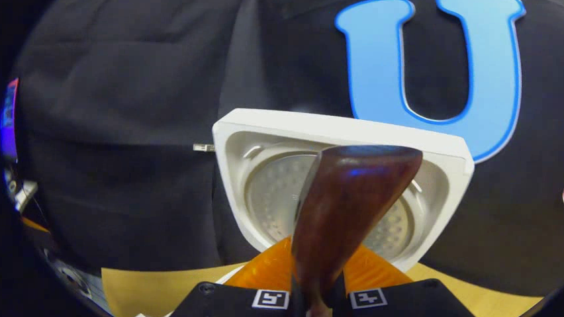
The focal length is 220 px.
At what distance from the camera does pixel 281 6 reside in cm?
46.6

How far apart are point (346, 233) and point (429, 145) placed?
9.5cm

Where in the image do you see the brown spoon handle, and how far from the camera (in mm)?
(349, 200), 63 mm

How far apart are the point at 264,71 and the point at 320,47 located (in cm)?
26.1

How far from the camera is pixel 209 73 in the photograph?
0.644 meters

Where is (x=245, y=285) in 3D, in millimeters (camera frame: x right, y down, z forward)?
(-19, 68, 83)

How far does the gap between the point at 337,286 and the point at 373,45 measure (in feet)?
1.227

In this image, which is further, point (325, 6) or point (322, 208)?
point (325, 6)

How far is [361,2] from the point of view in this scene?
266 mm

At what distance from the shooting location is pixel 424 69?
0.767ft

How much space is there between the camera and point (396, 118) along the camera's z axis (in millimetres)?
299

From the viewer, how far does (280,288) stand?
81 millimetres

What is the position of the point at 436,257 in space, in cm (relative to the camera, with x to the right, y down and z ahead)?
(32.1, 25.7, 32.2)

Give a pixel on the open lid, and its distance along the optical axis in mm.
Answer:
(257,148), 187 mm

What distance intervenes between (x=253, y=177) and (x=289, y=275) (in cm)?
13.1

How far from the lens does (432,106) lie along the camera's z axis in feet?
0.803

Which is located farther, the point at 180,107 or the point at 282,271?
the point at 180,107

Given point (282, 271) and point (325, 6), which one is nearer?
point (282, 271)

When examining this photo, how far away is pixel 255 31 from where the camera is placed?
0.597 metres
